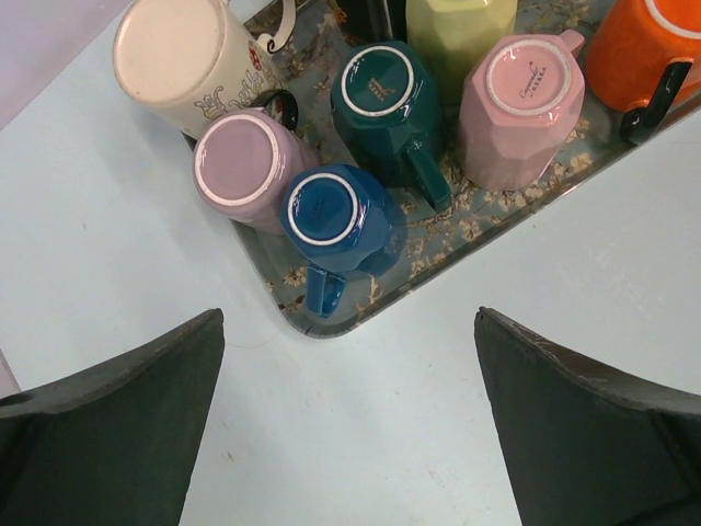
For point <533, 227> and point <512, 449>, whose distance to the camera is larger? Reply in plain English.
I think point <533, 227>.
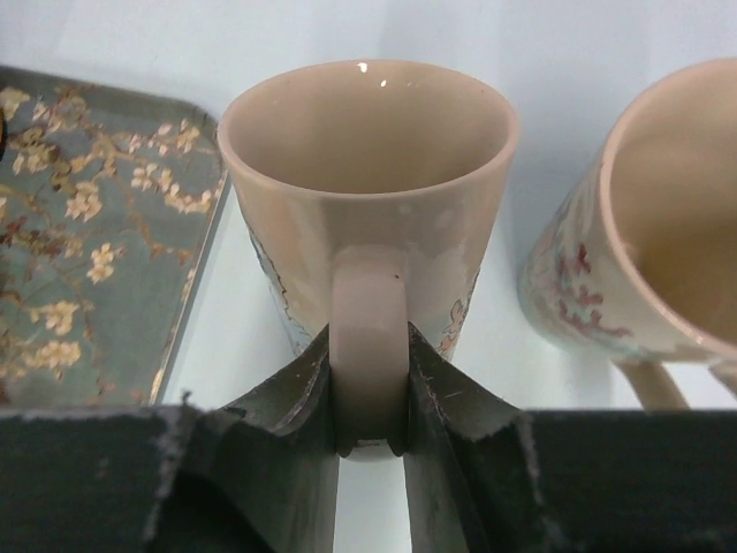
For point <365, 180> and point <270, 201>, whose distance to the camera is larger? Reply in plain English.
I think point <365, 180>.
